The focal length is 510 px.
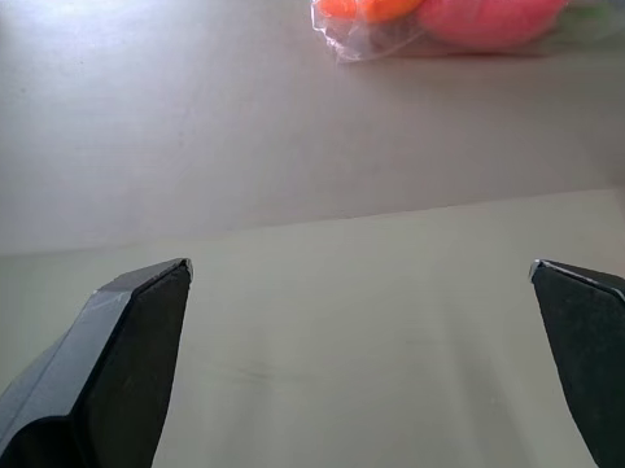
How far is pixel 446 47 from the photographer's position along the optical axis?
30.9 centimetres

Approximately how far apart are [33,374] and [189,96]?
24.7 cm

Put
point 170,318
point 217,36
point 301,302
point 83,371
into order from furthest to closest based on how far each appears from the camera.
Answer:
1. point 217,36
2. point 301,302
3. point 170,318
4. point 83,371

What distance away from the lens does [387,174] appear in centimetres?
23.8

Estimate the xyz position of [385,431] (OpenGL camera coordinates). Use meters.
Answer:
(0.022, -0.060, -0.153)

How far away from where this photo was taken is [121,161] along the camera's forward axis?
0.250m

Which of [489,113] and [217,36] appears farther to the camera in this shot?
[217,36]

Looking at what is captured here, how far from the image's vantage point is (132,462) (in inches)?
2.76

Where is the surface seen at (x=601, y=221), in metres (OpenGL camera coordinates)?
(0.122, 0.005, -0.213)

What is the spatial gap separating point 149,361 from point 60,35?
341 mm

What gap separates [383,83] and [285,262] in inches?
5.49

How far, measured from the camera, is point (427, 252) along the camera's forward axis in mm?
205

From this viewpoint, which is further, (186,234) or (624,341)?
(186,234)

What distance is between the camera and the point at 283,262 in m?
0.204

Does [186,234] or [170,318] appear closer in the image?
[170,318]

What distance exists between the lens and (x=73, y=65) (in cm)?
31.8

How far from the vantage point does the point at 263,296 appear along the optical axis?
0.192 metres

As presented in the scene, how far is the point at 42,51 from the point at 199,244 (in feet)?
0.699

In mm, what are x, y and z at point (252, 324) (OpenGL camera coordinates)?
(-21, -33, -182)

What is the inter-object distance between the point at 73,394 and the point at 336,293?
136 millimetres

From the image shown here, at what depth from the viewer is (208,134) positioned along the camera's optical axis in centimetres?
26.4

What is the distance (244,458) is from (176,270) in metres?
0.079

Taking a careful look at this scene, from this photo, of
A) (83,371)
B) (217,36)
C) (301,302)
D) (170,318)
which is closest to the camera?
(83,371)
